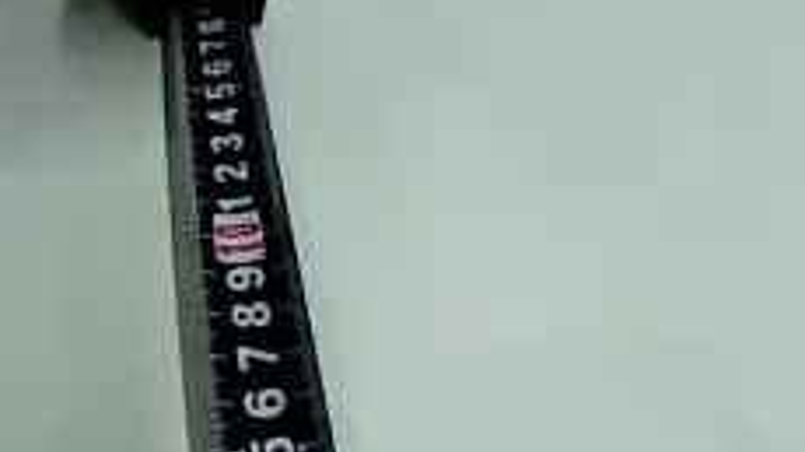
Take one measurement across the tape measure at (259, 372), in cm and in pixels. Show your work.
Real span ≈ 2.5 cm
Endpoints: (194, 386), (317, 361)
Span in pixels = √((317 - 194)² + (386 - 361)²) = 126 px
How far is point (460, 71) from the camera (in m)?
0.205
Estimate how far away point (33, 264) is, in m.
0.174
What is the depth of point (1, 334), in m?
0.164
